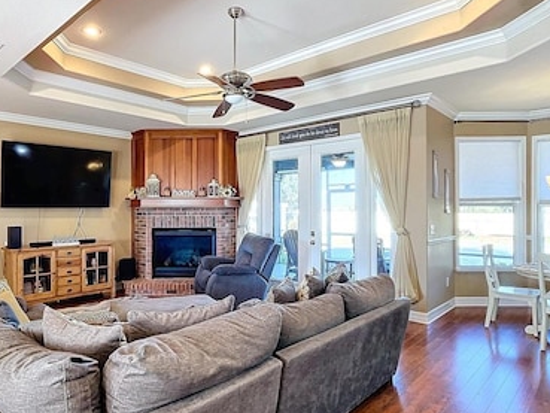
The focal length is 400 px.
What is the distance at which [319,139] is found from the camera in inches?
230

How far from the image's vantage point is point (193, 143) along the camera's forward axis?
253 inches

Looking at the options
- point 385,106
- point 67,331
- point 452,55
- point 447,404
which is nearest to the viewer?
point 67,331

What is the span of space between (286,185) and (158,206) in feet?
6.84

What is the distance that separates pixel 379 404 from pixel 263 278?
2642 millimetres

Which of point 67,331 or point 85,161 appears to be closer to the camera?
point 67,331

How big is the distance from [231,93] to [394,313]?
7.31 feet

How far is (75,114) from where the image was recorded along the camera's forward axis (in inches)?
201

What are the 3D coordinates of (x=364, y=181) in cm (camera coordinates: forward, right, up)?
(552, 113, 34)

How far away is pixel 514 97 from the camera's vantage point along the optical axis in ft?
16.7

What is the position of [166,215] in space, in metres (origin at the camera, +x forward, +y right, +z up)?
(6.44, -1.85, -0.15)

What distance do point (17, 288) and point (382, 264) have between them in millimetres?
4765

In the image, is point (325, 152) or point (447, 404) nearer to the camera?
point (447, 404)

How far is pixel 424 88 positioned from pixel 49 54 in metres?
4.02

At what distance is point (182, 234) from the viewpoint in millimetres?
6525

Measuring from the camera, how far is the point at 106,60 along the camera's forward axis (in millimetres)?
4434

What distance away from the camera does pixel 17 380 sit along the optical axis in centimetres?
126

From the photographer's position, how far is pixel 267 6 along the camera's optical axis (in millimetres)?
3442

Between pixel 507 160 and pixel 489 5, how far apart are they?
122 inches

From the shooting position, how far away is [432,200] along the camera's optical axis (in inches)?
206

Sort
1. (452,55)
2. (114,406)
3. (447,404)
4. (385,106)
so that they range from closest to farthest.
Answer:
(114,406) < (447,404) < (452,55) < (385,106)

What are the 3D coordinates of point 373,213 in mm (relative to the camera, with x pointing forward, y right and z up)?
(5480, 1237, -97)

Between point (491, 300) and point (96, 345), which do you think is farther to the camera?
point (491, 300)
